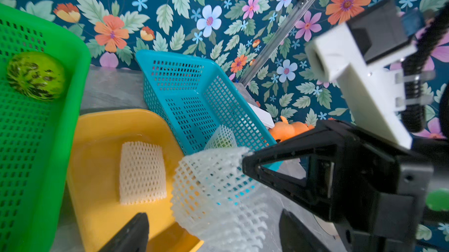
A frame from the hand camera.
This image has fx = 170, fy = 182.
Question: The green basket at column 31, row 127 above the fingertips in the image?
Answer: Yes

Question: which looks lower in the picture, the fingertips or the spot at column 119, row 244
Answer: The spot at column 119, row 244

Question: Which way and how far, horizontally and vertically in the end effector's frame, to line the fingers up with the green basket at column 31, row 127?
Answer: Left 29.5 cm and down 3.1 cm

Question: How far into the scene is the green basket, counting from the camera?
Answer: 26.2 cm

